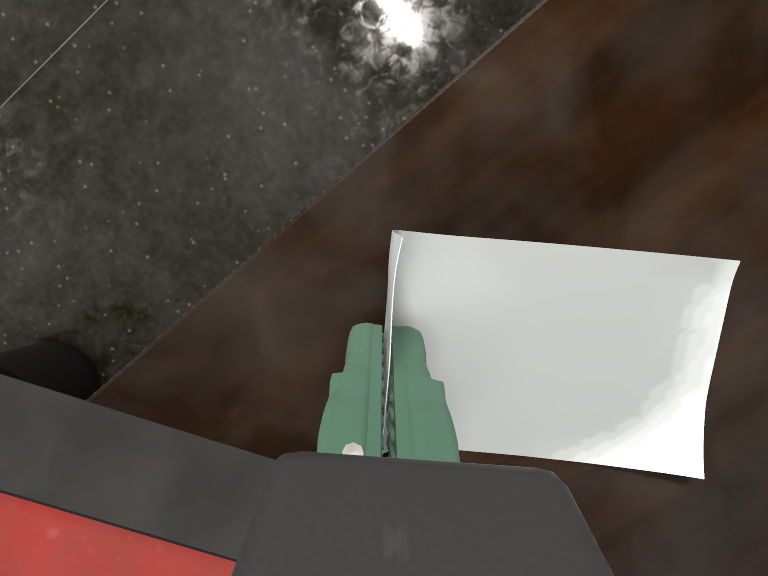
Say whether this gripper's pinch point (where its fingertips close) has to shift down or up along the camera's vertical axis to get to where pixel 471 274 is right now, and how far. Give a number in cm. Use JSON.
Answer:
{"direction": "up", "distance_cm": 2.6}

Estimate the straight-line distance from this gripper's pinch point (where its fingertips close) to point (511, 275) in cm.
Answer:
5.4

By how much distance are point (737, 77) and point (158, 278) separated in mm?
890

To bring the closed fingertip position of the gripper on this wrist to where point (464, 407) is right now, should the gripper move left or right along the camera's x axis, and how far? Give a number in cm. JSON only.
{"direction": "right", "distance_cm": 3.1}

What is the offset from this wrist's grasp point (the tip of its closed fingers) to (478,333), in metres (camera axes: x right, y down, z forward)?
(0.035, -0.004, 0.008)

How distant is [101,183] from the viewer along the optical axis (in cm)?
83.3

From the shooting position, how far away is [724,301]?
176 millimetres

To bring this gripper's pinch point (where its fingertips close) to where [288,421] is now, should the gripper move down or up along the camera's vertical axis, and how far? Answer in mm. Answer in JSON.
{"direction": "down", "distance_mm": 32}

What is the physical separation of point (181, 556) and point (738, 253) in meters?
0.25

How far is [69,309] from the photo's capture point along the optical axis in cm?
87.2

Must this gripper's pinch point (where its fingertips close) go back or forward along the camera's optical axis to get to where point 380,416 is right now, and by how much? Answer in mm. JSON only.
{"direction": "back", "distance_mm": 56}

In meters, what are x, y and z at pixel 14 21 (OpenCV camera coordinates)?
(-0.630, -0.454, 0.786)

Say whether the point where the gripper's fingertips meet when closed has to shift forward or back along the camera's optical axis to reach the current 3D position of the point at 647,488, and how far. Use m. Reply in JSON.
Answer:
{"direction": "forward", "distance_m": 0.022}

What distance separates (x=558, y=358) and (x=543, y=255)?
0.04m

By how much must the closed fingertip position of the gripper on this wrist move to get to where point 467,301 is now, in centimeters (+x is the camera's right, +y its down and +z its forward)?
(3.1, -1.6, 0.5)

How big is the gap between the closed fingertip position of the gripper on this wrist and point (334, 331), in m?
0.02

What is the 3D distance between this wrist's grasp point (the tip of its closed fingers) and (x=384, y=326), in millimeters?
12

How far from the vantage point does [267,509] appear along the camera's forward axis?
41 millimetres

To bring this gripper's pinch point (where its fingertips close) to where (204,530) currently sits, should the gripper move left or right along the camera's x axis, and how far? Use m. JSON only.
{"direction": "left", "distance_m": 0.072}

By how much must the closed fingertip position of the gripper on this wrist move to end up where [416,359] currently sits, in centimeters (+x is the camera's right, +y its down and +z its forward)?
(1.0, 0.1, -2.7)
